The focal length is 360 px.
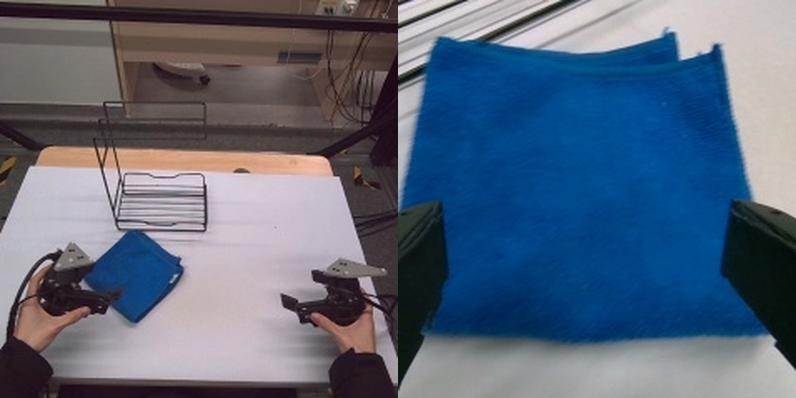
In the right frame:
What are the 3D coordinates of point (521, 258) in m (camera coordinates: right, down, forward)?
(-0.031, 0.024, 0.145)

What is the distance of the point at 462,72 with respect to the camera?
0.586 ft

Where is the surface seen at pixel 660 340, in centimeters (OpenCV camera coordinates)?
(2.6, 5.8, 15.2)

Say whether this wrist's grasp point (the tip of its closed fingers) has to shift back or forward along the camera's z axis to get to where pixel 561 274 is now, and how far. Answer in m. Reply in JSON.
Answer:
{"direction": "forward", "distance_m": 0.031}

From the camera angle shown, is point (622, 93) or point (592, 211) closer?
point (592, 211)

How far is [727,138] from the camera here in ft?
0.616

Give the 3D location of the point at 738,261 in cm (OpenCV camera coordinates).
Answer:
(3.5, 1.6, 9.7)

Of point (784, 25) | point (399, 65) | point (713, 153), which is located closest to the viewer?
point (713, 153)

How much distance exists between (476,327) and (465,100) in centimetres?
11.0

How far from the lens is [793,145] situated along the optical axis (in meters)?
0.220

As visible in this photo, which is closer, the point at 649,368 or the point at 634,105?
the point at 649,368

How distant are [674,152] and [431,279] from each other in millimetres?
135

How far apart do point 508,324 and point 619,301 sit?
0.144ft

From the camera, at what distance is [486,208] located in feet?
0.502

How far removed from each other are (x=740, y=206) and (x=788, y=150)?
0.467 feet

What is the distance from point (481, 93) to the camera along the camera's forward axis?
0.583 ft

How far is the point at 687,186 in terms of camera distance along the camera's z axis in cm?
17.5

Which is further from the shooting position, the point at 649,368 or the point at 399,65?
the point at 399,65

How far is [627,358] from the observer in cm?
14.6

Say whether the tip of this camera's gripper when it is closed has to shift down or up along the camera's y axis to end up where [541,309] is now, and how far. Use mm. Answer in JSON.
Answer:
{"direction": "down", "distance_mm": 35}

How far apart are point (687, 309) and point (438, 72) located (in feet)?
0.530

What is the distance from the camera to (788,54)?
0.263 metres

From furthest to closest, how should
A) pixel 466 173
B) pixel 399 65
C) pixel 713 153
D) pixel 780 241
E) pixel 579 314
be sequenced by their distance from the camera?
1. pixel 399 65
2. pixel 713 153
3. pixel 466 173
4. pixel 579 314
5. pixel 780 241

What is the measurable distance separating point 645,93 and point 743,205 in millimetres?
116

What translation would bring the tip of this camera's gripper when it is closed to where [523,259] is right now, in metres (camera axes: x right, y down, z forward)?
(-0.024, 0.017, 0.031)

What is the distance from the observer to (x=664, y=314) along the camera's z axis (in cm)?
14.4

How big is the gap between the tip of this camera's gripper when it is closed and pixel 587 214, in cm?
4.7
